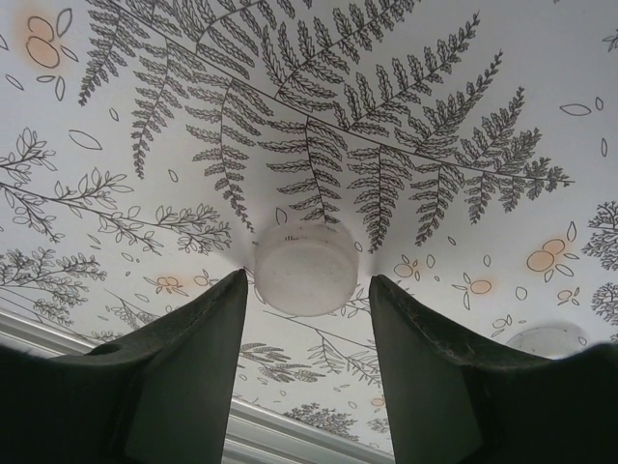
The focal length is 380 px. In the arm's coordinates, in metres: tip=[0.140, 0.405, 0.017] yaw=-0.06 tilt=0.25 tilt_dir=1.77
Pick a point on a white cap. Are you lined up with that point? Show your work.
White cap: pixel (306, 269)
Where the gripper would land: (306, 279)
Offset right in the picture ≈ 0.000 m
Offset up in the picture ≈ 0.009 m
Picture right, in the arm's axes = (cos(yaw), sin(yaw)) = (cos(-0.06), sin(-0.06)) = (0.998, -0.060)
Picture up, in the arm's axes = (-sin(yaw), cos(yaw)) = (0.060, 0.998)
Move = offset right × picture right + offset up × picture up = 0.000 × (0.998, -0.060) + 0.009 × (0.060, 0.998) = (0.001, 0.009) m
New position = tip + move = (0.140, 0.405) + (0.001, 0.009) = (0.141, 0.414) m
Length of the move = √(0.001² + 0.009²) = 0.009 m
Lined up (within 0.02 m)? 0.009 < 0.02, so yes
